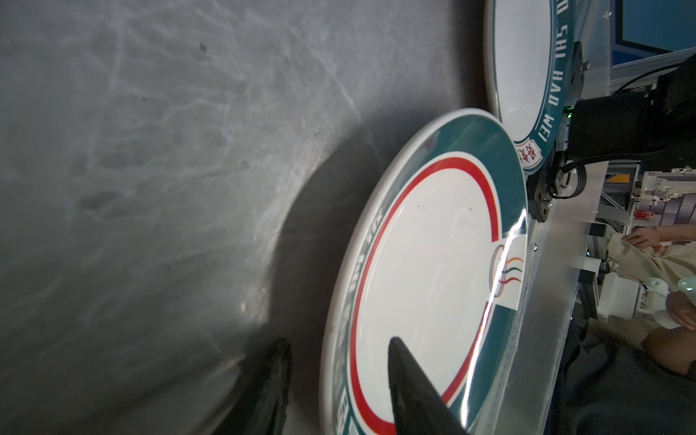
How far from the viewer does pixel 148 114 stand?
6.3 centimetres

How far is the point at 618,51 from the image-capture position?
0.473 meters

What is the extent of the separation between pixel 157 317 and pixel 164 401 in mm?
26

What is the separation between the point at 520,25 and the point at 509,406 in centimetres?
41.9

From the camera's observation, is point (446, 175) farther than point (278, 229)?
Yes

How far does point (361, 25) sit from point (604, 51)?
0.589m

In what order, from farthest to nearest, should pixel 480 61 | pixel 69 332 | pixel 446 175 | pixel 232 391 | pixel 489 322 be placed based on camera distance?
pixel 489 322 → pixel 480 61 → pixel 446 175 → pixel 232 391 → pixel 69 332

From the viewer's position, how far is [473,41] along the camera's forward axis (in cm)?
15.4

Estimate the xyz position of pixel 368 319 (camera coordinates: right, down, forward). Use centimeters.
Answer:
(1.4, 4.7, 11.5)

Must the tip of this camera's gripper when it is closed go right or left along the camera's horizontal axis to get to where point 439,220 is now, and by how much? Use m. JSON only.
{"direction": "right", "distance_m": 0.059}

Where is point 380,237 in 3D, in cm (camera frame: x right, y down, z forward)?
(1.9, 1.1, 11.3)

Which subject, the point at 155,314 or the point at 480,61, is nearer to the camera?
the point at 155,314

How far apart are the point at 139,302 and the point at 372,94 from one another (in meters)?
0.109

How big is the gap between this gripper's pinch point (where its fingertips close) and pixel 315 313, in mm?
18

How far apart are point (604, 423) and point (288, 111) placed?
1.084 m

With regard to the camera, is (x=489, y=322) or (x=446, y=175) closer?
(x=446, y=175)

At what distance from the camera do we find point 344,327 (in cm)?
8.7

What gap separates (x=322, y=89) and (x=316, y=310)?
0.084m

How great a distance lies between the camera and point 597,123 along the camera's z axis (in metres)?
0.248

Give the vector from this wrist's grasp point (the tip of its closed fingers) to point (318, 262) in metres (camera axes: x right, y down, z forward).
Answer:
(-0.008, -0.032, 0.009)

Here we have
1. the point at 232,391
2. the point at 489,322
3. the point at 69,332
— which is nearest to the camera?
the point at 69,332

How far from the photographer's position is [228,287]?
0.082 m

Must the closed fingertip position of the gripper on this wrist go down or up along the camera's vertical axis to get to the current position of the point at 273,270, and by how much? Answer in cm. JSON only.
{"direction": "up", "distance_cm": 3.1}

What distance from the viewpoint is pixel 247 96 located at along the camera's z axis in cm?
7.7

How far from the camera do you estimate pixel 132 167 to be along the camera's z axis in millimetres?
63

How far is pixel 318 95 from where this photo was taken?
9.2cm

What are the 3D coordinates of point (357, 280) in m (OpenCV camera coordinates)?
(0.007, 0.022, 0.087)
